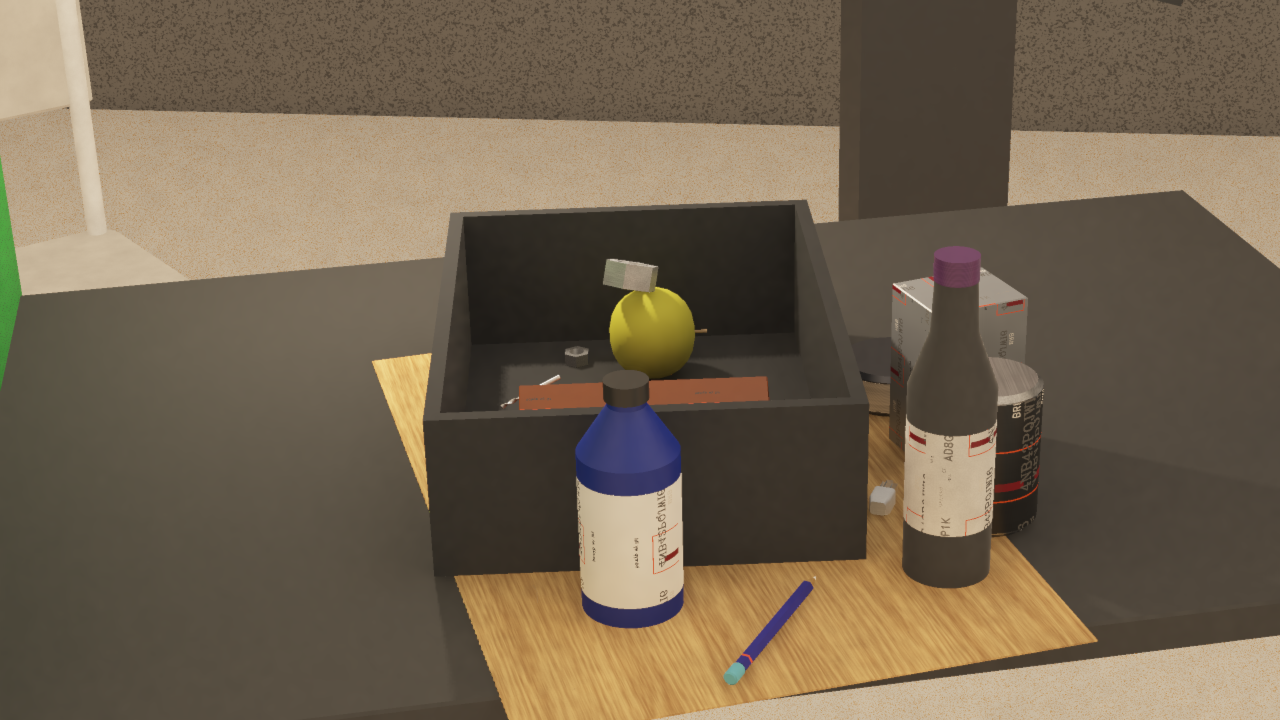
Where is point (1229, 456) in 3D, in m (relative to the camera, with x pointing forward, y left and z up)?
(1.616, -0.446, -0.073)

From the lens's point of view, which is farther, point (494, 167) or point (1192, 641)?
point (494, 167)

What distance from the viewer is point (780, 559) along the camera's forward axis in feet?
4.868

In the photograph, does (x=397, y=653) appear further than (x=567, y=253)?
No

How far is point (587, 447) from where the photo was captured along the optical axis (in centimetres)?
138.0

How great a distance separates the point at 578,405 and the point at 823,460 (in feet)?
0.640

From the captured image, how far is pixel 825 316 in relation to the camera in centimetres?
158.6

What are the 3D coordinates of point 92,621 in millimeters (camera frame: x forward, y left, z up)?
(1440, 369, -176)

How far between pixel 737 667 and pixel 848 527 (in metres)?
0.171

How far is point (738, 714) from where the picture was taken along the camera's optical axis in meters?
2.753

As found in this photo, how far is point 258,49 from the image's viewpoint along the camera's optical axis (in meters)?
5.072

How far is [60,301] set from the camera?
1958 millimetres

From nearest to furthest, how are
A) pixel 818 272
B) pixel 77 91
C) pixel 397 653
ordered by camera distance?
pixel 397 653 → pixel 818 272 → pixel 77 91

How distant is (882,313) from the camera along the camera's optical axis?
1883 millimetres

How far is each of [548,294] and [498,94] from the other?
3.269 m

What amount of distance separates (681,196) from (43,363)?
9.139 ft

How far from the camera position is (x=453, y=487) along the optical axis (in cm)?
145.2

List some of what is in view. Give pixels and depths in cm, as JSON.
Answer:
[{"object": "bottle", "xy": [950, 435], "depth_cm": 140.0}, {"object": "plug", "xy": [883, 498], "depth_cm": 153.7}]
